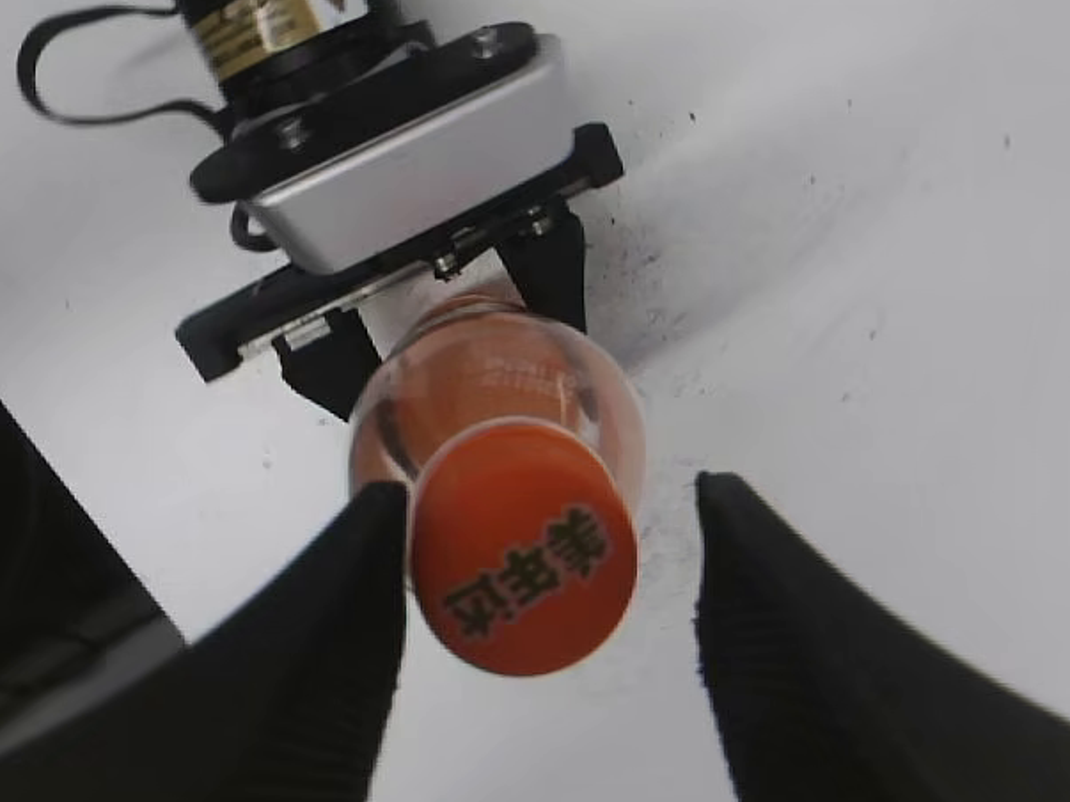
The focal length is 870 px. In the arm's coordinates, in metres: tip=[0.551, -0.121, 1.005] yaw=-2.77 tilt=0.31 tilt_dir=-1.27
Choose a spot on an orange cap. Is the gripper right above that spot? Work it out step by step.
Orange cap: at (522, 549)
Spot straight below the gripper: (556, 546)
Offset right in the picture ≈ -0.004 m
Offset up in the picture ≈ 0.004 m
Picture right, in the arm's axes = (cos(yaw), sin(yaw)) = (cos(-2.77), sin(-2.77)) = (-0.932, -0.363)
Picture up, in the arm's axes = (-sin(yaw), cos(yaw)) = (0.363, -0.932)
Move = offset right · picture right + offset up · picture up = -0.004 · (-0.932, -0.363) + 0.004 · (0.363, -0.932) = (0.005, -0.002) m
New position = tip + move = (0.551, -0.121) + (0.005, -0.002) = (0.556, -0.123) m
Length of the move = √(0.005² + (-0.002)²) = 0.005 m
Lined up (within 0.02 m)? 0.005 < 0.02, so yes
